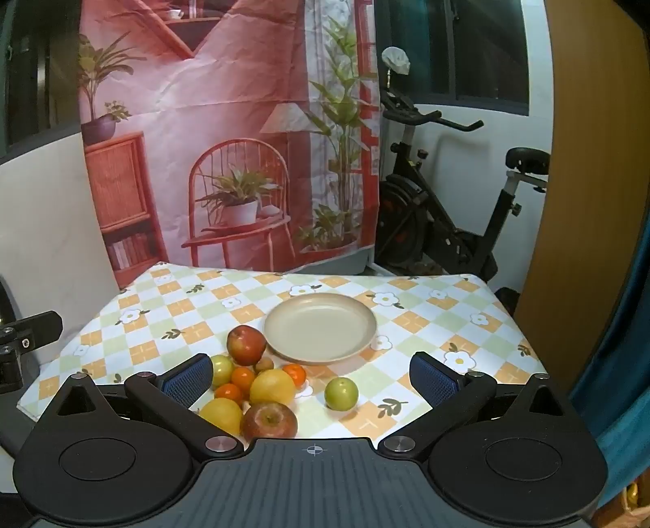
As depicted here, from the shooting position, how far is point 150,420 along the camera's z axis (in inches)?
2.68

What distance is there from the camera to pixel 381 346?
49.4 centimetres

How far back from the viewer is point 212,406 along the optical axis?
1.111 ft

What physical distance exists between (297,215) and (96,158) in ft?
2.751

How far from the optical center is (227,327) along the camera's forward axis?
55.6 cm

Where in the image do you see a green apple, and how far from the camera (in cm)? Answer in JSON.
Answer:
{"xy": [341, 393], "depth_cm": 36.7}

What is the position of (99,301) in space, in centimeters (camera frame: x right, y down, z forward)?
(-98.5, 7.7, 116.1)

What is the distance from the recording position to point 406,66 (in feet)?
4.649

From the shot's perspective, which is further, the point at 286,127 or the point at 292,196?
the point at 292,196

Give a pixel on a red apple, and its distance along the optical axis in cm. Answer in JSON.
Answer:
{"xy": [245, 345], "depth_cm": 43.8}

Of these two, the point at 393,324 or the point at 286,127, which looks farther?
the point at 286,127

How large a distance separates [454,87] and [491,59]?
0.309 metres

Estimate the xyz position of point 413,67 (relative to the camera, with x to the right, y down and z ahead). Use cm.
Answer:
(65.2, -139.0, 149.6)

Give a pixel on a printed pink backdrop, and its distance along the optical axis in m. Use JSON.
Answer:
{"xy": [227, 122], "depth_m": 0.933}

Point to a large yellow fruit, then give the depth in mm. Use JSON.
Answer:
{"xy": [272, 385], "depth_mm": 369}

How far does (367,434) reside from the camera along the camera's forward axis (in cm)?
34.7

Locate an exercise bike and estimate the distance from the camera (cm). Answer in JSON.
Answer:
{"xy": [438, 211], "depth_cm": 129.7}

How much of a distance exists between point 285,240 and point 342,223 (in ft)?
1.014

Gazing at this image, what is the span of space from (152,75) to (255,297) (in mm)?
813

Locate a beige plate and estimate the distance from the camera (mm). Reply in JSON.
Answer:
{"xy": [321, 326], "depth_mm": 544}

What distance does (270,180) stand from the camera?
1130 millimetres

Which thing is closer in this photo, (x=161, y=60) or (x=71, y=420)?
(x=71, y=420)

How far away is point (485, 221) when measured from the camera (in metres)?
1.347
